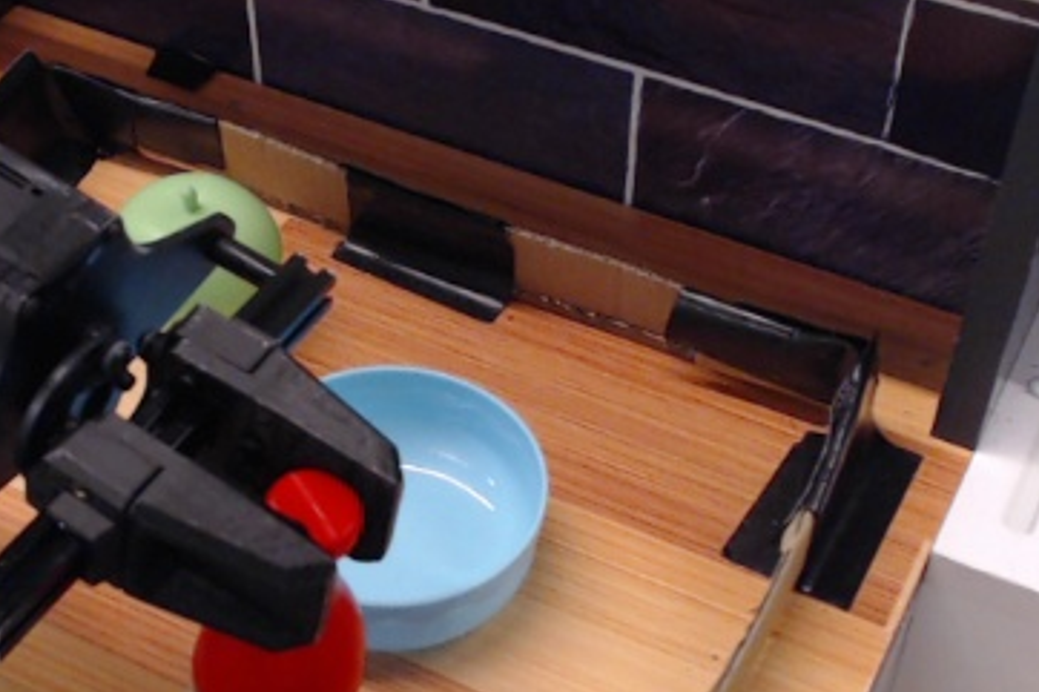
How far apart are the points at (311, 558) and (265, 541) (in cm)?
0.8
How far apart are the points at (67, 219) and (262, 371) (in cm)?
4.3
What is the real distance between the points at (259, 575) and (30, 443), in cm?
5.7
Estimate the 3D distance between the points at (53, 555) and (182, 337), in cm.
4.6
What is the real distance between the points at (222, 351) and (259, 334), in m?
0.008
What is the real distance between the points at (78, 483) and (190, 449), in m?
0.030
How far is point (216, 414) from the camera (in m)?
0.317
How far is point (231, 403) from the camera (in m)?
0.312
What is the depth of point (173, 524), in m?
0.287
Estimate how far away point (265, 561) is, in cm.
28.6
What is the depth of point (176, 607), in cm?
30.3
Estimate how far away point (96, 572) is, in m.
0.307
